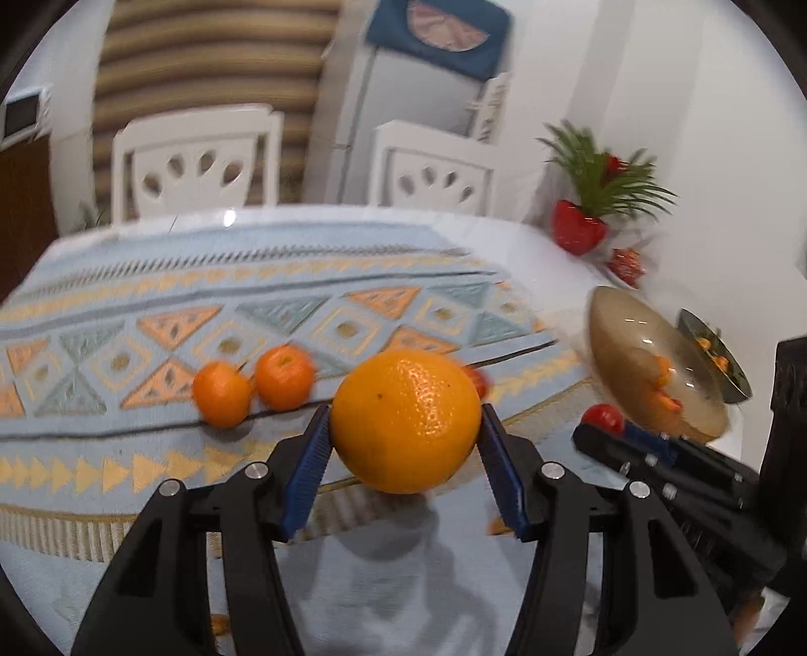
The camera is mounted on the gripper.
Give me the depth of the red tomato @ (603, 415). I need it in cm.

Approximately 16 centimeters.

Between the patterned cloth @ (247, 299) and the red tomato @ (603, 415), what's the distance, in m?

Approximately 0.29 meters.

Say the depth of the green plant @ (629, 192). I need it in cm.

Approximately 56 centimeters.

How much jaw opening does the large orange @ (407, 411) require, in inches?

Approximately 2 inches.

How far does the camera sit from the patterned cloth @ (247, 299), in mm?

Approximately 259 millimeters.

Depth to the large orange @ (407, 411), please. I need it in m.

Approximately 0.09 meters.

